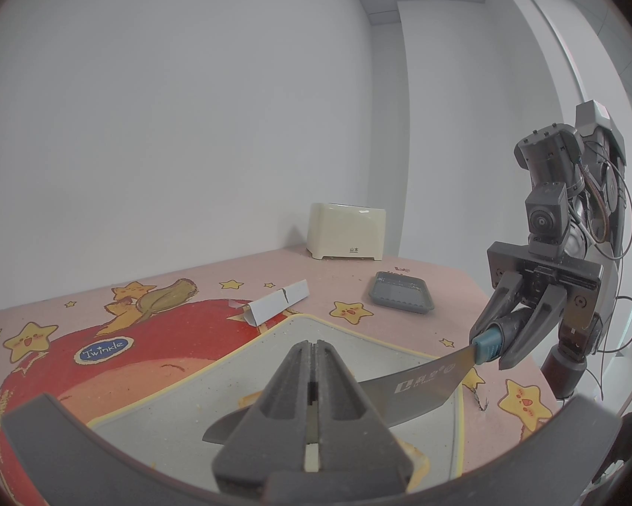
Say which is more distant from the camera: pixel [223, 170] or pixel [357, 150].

Pixel [357, 150]

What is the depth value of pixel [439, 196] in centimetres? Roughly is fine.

112 centimeters

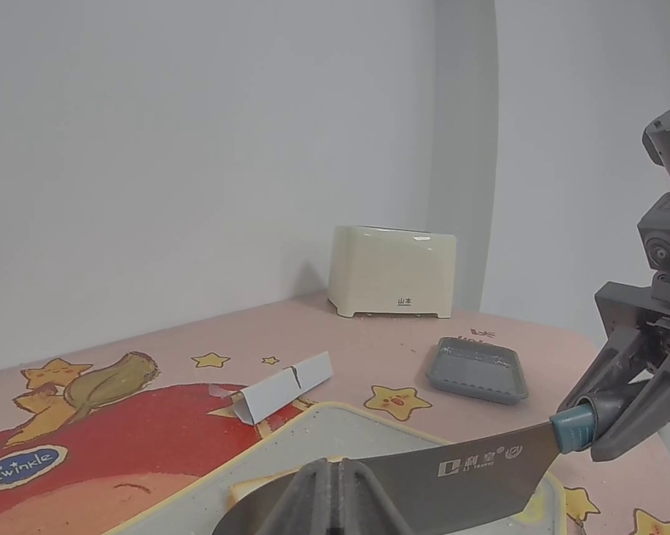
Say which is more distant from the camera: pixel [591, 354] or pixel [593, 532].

Pixel [591, 354]

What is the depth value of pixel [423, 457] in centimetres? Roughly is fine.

11 centimeters

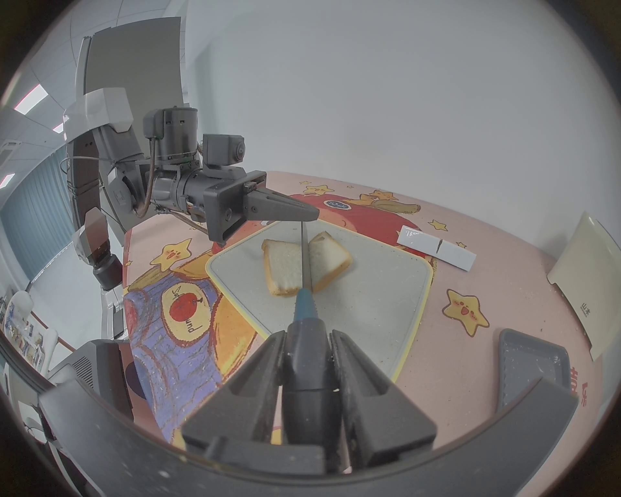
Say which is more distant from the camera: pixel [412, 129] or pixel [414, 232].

Pixel [412, 129]

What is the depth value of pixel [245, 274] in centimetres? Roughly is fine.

20 centimeters

